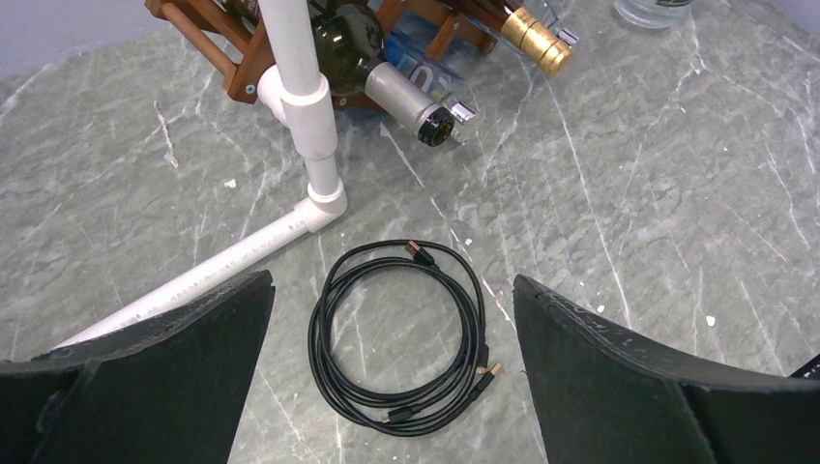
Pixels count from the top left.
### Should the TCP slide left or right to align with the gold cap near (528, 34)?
right

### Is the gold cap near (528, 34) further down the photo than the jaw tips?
no

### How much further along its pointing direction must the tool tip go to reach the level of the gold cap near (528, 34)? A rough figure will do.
290 millimetres

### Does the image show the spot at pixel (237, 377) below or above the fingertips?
below

